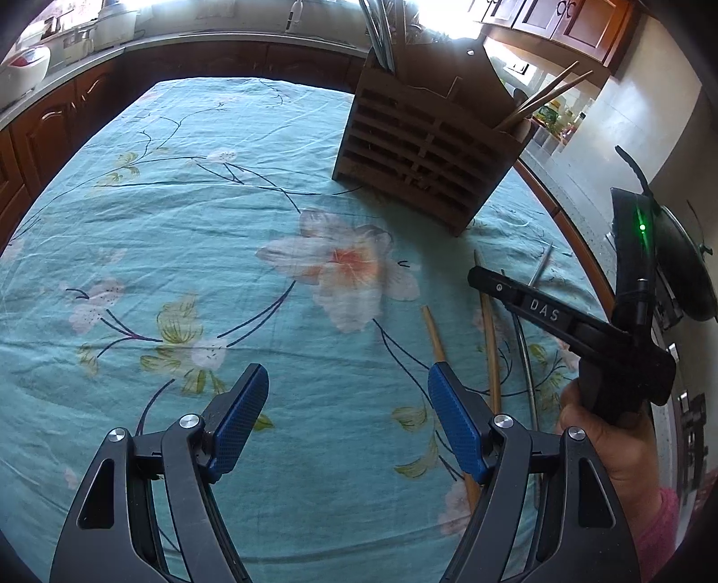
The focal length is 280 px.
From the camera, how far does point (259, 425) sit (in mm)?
120

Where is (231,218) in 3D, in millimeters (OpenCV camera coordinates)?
(-84, -56, 187)

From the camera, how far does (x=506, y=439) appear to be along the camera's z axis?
0.206 feet

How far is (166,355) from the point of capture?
123 mm

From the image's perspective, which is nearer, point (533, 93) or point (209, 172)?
point (209, 172)

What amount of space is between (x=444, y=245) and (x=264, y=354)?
0.606 ft

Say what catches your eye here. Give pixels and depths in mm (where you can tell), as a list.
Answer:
- faucet (294, 11)
- teal flowered cloth (188, 233): 169 mm
- black wok (682, 265)
- pale countertop (188, 36)
- rice cooker (24, 74)

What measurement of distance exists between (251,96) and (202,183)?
0.26 m

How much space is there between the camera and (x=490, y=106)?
7.51 inches

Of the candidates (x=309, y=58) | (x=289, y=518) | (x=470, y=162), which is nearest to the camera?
(x=289, y=518)

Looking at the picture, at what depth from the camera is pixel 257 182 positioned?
0.22 m

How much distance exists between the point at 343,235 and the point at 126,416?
7.45 inches

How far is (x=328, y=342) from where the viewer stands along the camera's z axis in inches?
6.18

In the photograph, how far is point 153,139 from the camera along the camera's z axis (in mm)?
219

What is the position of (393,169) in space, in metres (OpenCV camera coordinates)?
(0.043, -0.114, 0.232)

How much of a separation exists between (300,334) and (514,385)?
0.17 m

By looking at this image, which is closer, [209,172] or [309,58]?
[209,172]

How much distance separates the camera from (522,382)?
0.593 feet
